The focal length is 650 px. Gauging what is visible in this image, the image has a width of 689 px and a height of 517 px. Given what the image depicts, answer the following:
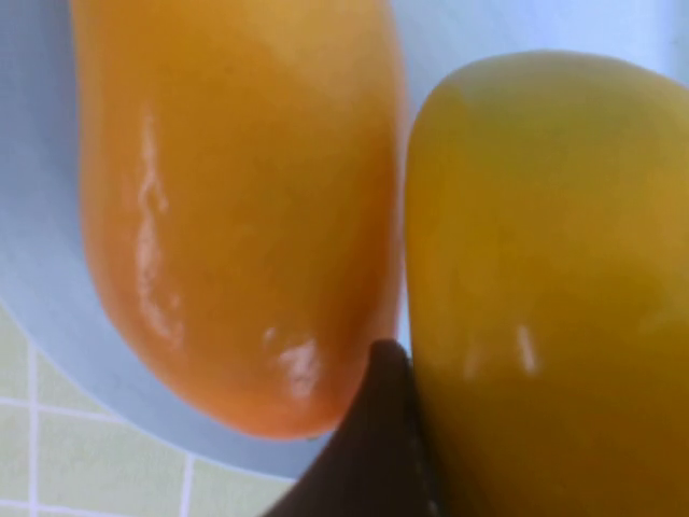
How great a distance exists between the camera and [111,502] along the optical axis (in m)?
0.223

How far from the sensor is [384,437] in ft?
0.288

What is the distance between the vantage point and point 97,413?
0.679ft

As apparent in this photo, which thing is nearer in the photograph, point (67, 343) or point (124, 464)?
point (67, 343)

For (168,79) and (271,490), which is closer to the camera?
(168,79)

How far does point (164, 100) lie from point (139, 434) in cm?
13.7

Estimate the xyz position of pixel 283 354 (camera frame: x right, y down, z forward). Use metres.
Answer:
(-0.011, 0.015, 0.119)

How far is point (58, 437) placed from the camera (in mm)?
209

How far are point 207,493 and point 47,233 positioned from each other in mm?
108

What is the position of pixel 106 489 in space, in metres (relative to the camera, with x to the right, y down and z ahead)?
(-0.078, 0.072, 0.218)

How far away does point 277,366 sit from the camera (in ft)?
0.392

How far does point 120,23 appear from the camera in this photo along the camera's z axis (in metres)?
0.106

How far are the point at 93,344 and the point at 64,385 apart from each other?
0.035 m

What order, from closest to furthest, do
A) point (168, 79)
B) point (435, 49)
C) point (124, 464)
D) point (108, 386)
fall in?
point (168, 79), point (435, 49), point (108, 386), point (124, 464)

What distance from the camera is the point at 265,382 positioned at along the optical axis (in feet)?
0.395

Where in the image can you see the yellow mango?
[549,291]

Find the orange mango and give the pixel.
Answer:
(236, 217)

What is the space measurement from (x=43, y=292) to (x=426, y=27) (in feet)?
0.384

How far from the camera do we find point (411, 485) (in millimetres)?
77
